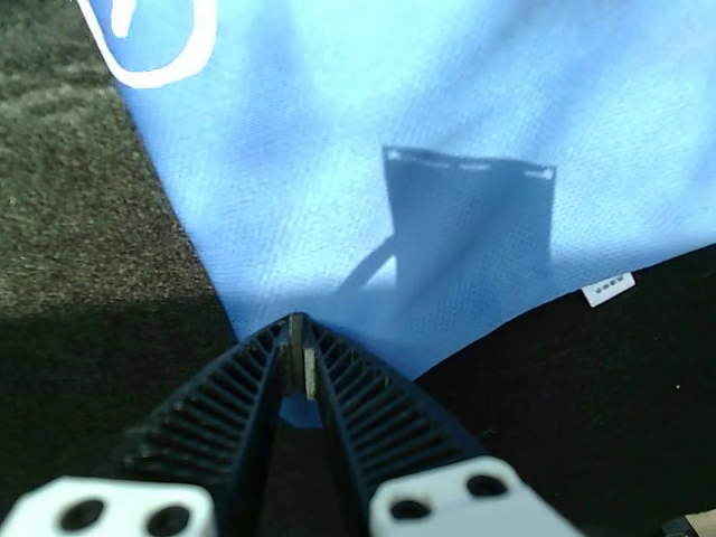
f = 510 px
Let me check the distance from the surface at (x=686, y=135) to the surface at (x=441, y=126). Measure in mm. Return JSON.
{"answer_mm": 64}

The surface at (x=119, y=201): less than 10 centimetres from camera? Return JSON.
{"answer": false}

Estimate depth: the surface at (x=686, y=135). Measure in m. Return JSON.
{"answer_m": 0.131}

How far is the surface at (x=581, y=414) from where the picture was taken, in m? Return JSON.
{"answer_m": 0.176}

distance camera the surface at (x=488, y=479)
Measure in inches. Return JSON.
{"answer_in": 3.1}

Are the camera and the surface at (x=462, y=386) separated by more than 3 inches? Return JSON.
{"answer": true}

